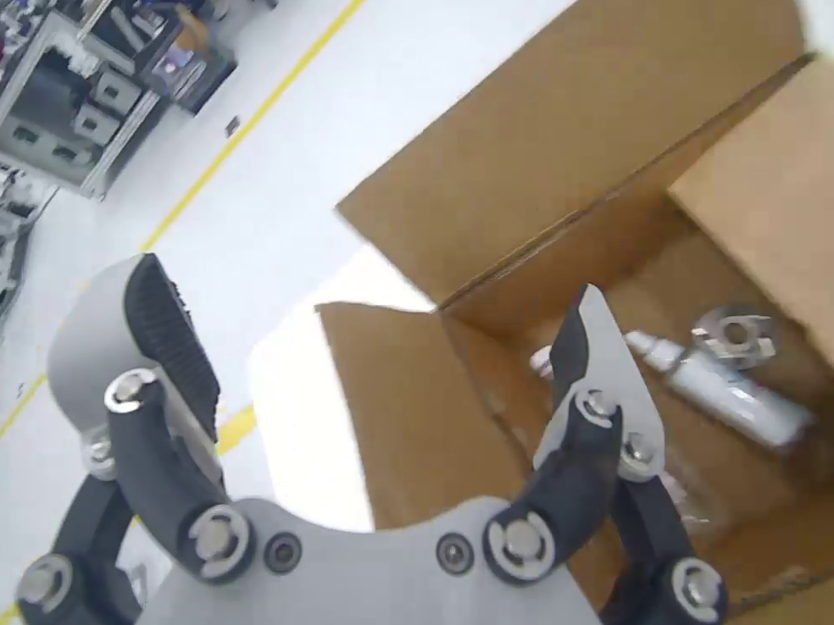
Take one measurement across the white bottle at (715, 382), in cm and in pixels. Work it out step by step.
Physical size ≈ 3.8 cm
Opposite edges: (702, 408), (725, 366)
Apparent size = √((725 − 702)² + (408 − 366)²) = 48 px
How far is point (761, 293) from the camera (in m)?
0.326
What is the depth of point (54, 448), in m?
2.381
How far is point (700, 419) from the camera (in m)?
0.324
